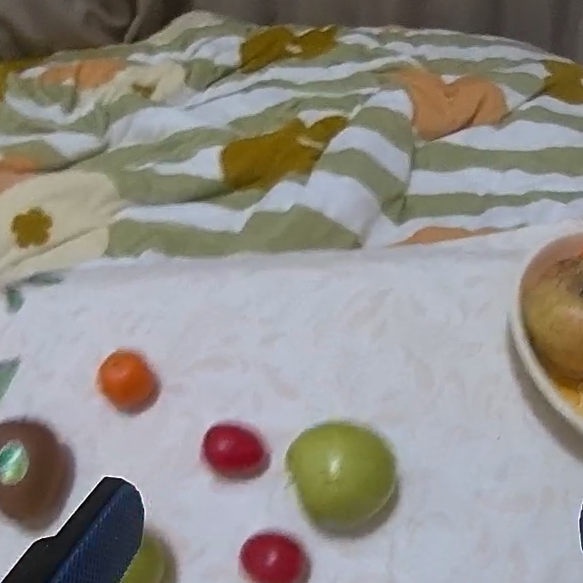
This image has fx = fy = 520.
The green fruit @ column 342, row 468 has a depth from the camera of 24.0 centimetres.
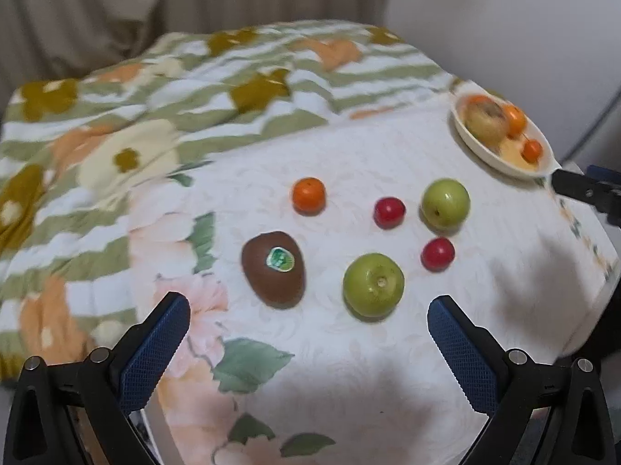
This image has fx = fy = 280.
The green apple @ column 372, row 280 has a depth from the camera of 21.1 centimetres.
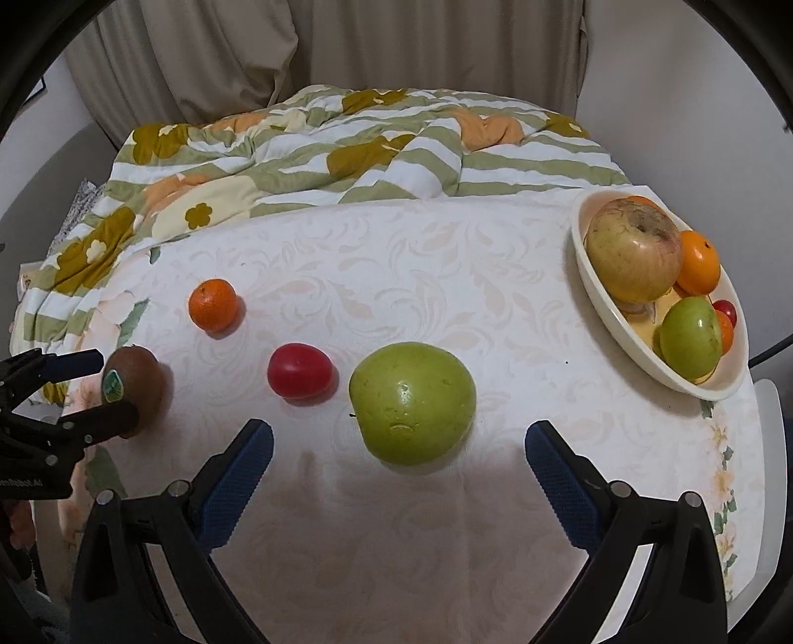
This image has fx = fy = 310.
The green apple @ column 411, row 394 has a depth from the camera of 11.3 centimetres.
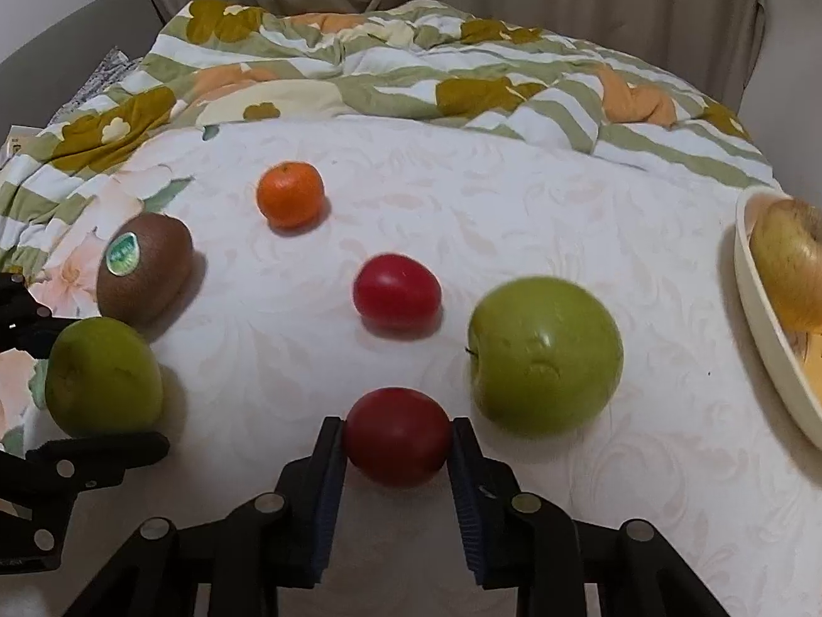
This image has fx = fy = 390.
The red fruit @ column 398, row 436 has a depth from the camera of 10.4 centimetres.
